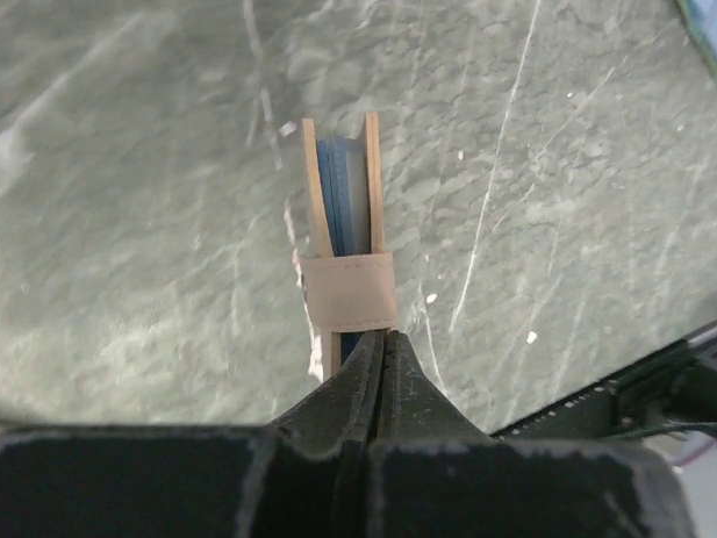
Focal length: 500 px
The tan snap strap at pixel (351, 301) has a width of 2.5 cm.
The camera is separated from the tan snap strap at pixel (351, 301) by 14.1 cm.
